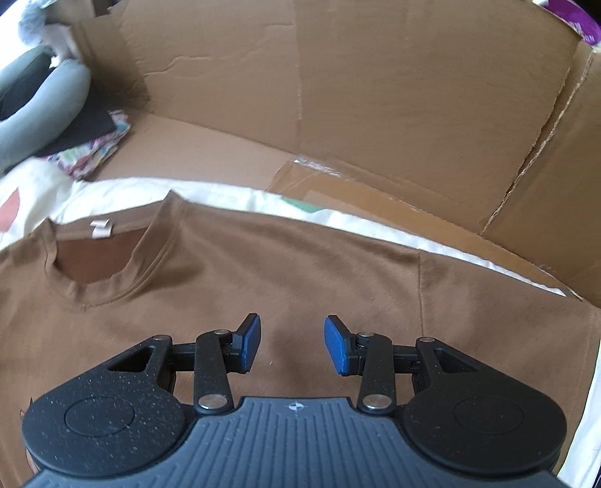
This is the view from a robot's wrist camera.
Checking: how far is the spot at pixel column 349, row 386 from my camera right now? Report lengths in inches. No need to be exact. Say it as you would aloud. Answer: Seven inches
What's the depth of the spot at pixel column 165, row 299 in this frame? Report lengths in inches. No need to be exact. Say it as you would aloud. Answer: Eight inches
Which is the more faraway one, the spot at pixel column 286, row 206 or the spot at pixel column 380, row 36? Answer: The spot at pixel column 286, row 206
